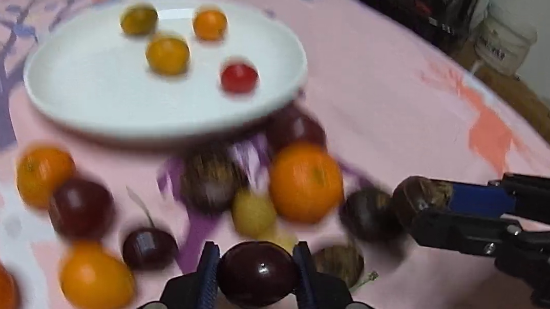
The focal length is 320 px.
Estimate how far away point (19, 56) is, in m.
0.269
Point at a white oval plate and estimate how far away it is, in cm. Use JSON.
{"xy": [96, 94], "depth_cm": 23.5}
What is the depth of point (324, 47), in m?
0.350
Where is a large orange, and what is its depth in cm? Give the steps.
Position in the image: (305, 183)
Opposite edges: (306, 141), (306, 224)
Size in the image = 224 - 141 = 83 px
Actual size ≈ 4.8 cm
Distance from the camera = focal length * actual size / size in the image = 320 * 4.8 / 83 = 18.5 cm
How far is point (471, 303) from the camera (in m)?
0.162
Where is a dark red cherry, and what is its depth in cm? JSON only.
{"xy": [258, 282], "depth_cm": 10.2}
